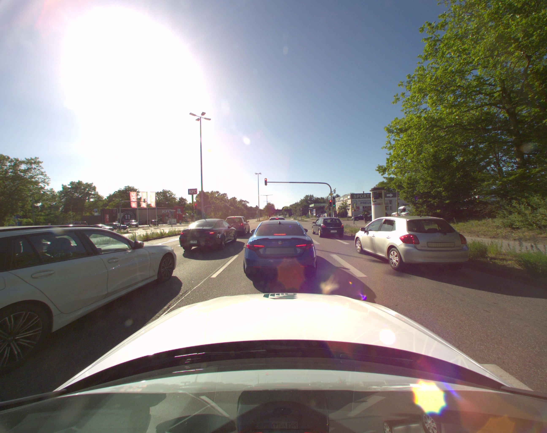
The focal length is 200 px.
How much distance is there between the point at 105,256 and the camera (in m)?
3.29

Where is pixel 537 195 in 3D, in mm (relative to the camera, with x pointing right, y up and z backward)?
(11425, 878, -8975)

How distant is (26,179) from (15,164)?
2.66 meters

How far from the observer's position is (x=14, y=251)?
7.56ft

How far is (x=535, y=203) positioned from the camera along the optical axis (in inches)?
351

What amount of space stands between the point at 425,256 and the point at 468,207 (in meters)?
13.6

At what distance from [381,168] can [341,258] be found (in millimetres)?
20997

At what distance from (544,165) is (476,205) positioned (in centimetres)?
431

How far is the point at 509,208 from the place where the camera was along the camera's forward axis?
31.6ft

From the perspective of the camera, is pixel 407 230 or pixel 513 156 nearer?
pixel 407 230

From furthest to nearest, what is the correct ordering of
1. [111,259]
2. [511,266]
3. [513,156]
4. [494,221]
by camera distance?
[513,156] → [494,221] → [511,266] → [111,259]

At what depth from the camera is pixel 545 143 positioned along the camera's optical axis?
10.1 m

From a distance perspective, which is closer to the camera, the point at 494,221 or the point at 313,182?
the point at 494,221

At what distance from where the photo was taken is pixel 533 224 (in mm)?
8751

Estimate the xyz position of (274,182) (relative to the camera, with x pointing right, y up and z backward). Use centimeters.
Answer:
(-35, 390, -2485)

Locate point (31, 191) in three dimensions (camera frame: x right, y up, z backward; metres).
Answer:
(-24.91, 2.39, -20.76)

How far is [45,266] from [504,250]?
10.5m

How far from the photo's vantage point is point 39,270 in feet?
7.83

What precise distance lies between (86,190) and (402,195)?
104083 millimetres

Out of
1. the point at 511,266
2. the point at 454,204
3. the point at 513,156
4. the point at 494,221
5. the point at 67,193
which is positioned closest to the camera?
the point at 511,266

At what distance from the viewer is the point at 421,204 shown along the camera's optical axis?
14.8m

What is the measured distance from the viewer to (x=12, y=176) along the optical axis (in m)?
20.6

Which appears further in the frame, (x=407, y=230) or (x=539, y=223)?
(x=539, y=223)
